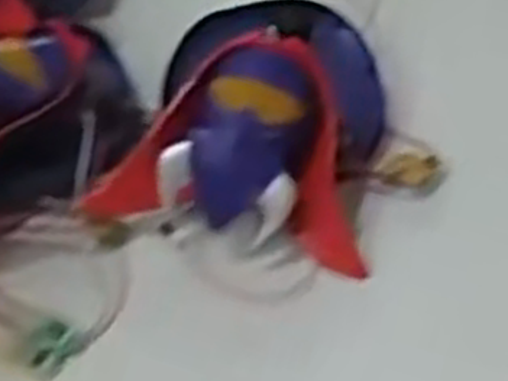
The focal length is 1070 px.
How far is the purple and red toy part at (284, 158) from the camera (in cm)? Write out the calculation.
Edges: (316, 3), (171, 230)
Real size ≈ 12.9 cm
Apparent size = √((316 - 171)² + (230 - 3)²) = 269 px
Depth = focal length · real size / apparent size = 1070 · 12.9 / 269 = 51.3 cm
